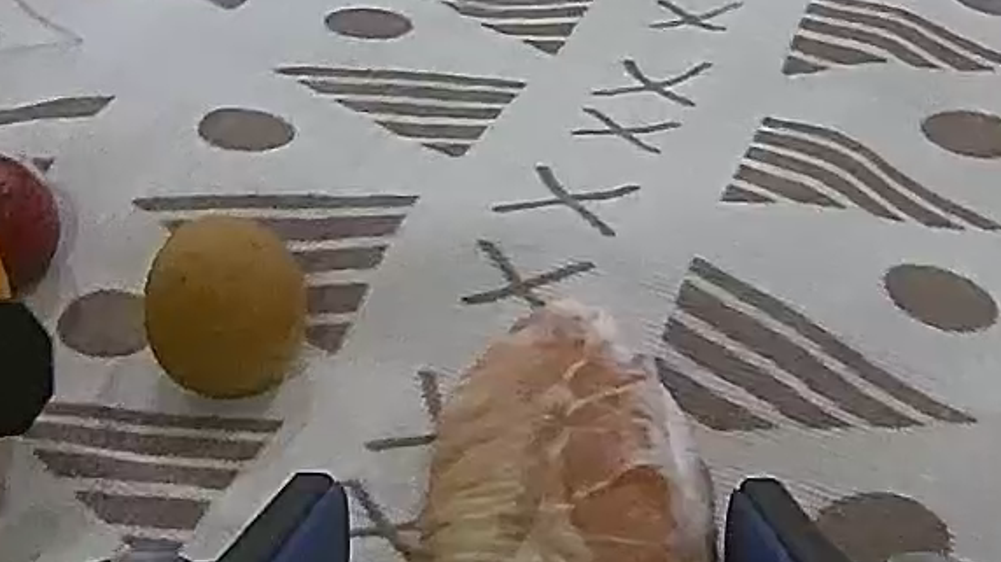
Someone facing the camera is told to glance toward the red fruit at column 34, row 242. With 12 o'clock straight ahead, should they glance nearer 3 o'clock or 9 o'clock? Return JSON.
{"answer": "3 o'clock"}

Someone behind the camera is looking at the yellow-green fruit at column 228, row 305. Which way should they turn their head to see the red fruit at column 34, row 242, left or right? Return JSON.
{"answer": "left"}

Which way should I slide the crop box to centre the yellow-green fruit at column 228, row 305, right or left? Return JSON.
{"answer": "left"}

